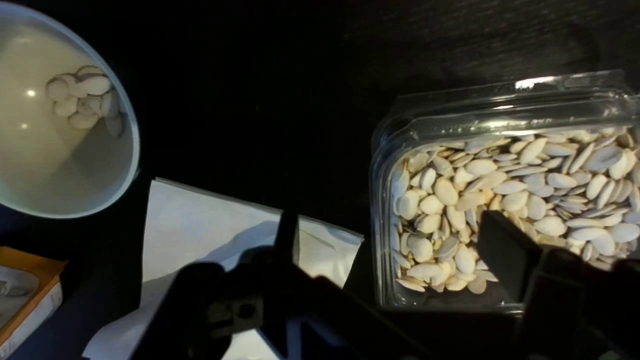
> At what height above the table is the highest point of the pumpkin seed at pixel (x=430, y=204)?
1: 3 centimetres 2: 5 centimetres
2
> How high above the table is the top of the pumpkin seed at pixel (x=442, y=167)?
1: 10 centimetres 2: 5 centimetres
2
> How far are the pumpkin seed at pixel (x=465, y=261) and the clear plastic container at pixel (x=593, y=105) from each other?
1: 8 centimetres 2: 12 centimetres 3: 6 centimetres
2
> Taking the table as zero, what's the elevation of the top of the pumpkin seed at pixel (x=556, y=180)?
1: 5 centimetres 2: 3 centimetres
1
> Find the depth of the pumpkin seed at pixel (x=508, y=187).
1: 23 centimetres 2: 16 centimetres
1
